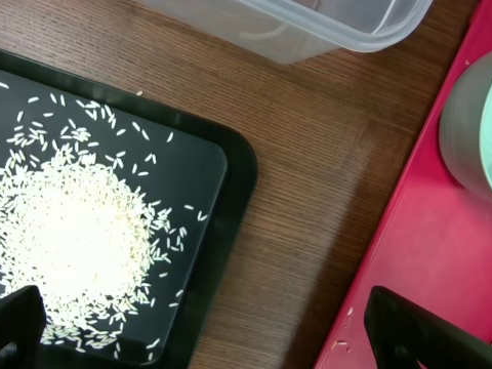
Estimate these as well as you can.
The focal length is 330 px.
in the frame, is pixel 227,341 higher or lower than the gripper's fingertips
lower

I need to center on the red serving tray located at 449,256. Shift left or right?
right

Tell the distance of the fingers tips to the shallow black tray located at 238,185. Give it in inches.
~5.0 in

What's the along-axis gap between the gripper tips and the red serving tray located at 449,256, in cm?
~12.5 cm

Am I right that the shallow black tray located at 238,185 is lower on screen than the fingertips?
no

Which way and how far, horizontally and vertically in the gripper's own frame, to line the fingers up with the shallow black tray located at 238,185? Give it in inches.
right: 0.8 in, down: 0.9 in

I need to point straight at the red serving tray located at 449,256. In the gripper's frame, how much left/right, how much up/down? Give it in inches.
right: 7.1 in, down: 3.2 in

